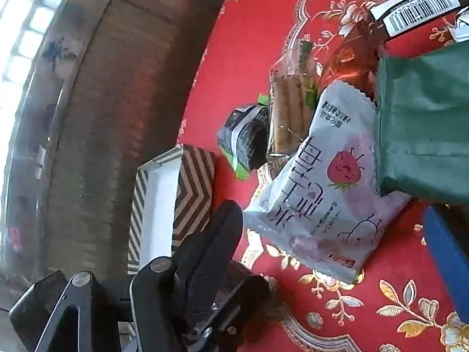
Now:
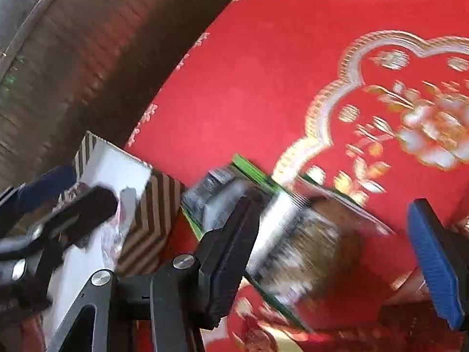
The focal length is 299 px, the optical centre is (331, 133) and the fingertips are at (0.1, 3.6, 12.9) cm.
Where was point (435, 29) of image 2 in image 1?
out of view
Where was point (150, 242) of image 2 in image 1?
[197, 204]
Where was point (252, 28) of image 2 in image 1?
[235, 28]
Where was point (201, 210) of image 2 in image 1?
[228, 137]
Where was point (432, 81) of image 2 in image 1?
out of view
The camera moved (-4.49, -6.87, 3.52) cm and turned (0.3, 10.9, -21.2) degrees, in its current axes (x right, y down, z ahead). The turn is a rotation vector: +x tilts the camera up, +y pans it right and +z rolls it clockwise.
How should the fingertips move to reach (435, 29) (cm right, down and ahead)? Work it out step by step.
Match in image 1: out of view, so can't triangulate
Depth by eye ≈ 18.9 cm
Right of the camera ≈ 7.2 cm
Down from the camera ≈ -7.2 cm
Offset = (right, down, depth) - fingertips = (7.2, -7.2, 18.9) - (0.1, 3.6, 12.9) = (7.1, -10.8, 6.0) cm
Between the fingers? no
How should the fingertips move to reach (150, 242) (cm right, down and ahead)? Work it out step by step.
Match in image 1: (197, 204)
Lens distortion: too large to triangulate
Depth by eye ≈ 17.7 cm
Right of the camera ≈ -13.1 cm
Down from the camera ≈ 7.9 cm
Offset = (right, down, depth) - fingertips = (-13.1, 7.9, 17.7) - (0.1, 3.6, 12.9) = (-13.2, 4.3, 4.8) cm
Between the fingers? no
